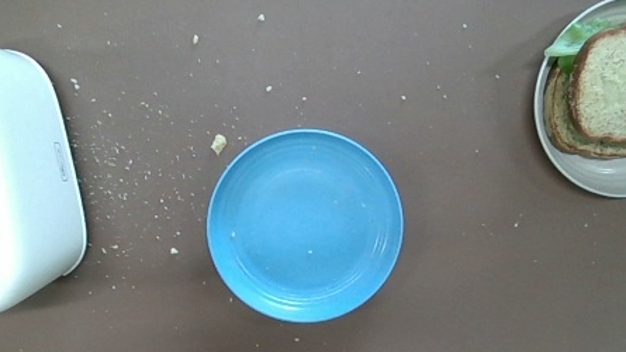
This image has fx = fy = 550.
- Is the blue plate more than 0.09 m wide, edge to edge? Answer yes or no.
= Yes.
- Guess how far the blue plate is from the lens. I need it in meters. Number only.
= 0.568
